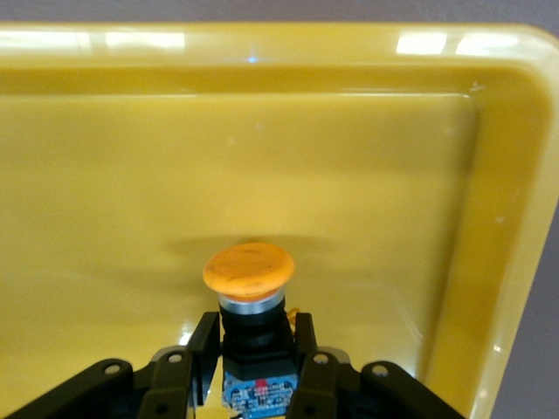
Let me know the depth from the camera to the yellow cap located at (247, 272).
Around 13.9 cm
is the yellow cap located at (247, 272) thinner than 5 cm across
Yep
